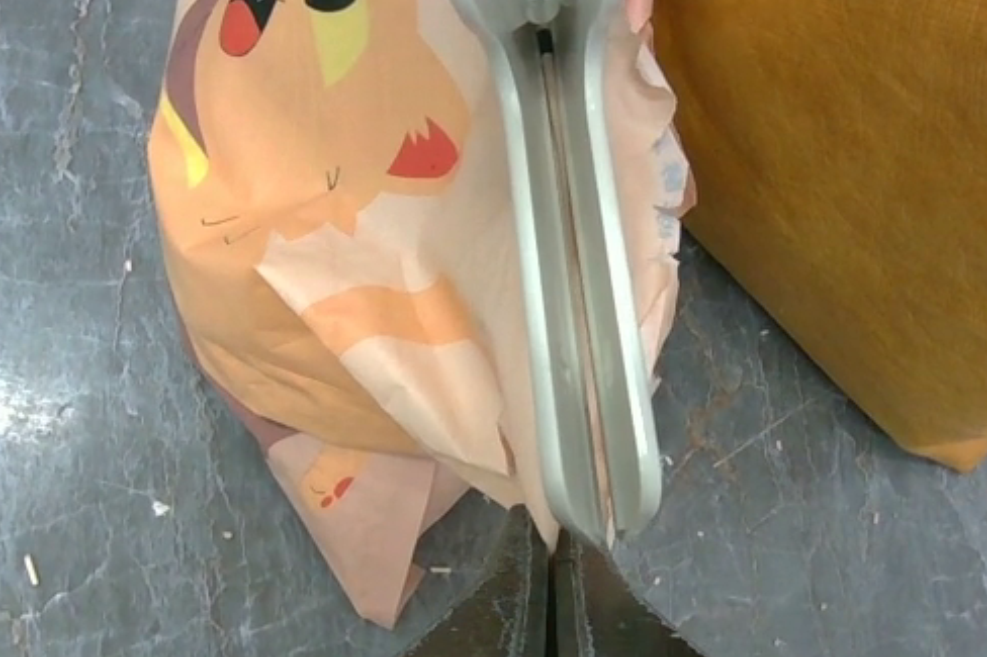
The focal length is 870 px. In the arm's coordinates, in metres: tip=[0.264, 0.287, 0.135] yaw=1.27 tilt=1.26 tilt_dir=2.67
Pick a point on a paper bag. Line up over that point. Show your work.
Paper bag: pixel (326, 130)
Where the gripper would land: (374, 605)
Offset right in the image ≈ -0.040 m
Offset up in the image ≈ 0.083 m
Image right, in the arm's axes = (cos(yaw), sin(yaw)) = (cos(1.27), sin(1.27)) = (0.296, 0.955)
Image up, in the arm's axes = (-sin(yaw), cos(yaw)) = (-0.955, 0.296)
Move = offset right * image right + offset up * image up = -0.040 * (0.296, 0.955) + 0.083 * (-0.955, 0.296) = (-0.091, -0.014) m
New position = tip + move = (0.264, 0.287) + (-0.091, -0.014) = (0.173, 0.273) m
Length of the move = sqrt((-0.091)^2 + (-0.014)^2) = 0.092 m
Lined up already (within 0.02 m)? 0.092 >= 0.02, so no
